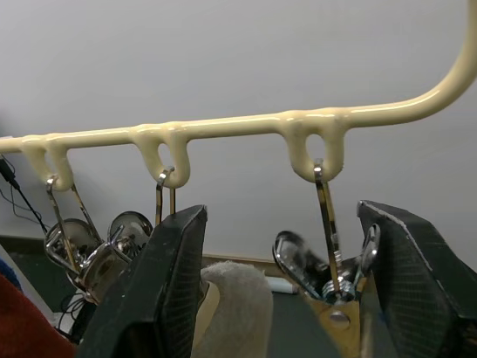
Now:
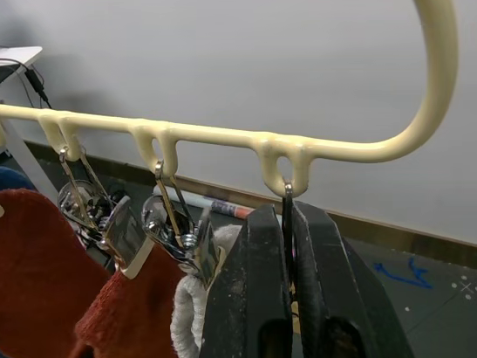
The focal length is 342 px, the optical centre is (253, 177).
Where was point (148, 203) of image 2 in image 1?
moved
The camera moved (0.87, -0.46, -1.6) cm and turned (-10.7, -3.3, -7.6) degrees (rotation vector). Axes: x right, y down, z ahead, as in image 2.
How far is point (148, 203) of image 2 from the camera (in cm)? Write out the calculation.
Same point in image 1: it moved, so can't triangulate
Depth: about 11.7 cm
